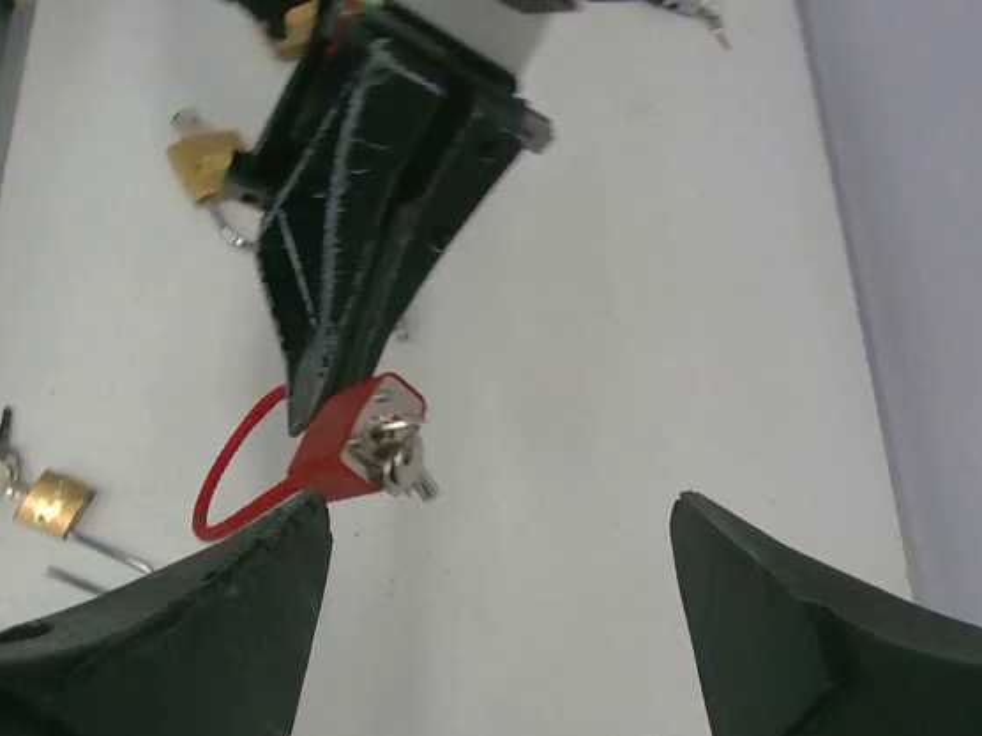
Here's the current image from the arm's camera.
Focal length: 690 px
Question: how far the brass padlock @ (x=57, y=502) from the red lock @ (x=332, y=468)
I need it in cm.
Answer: 26.2 cm.

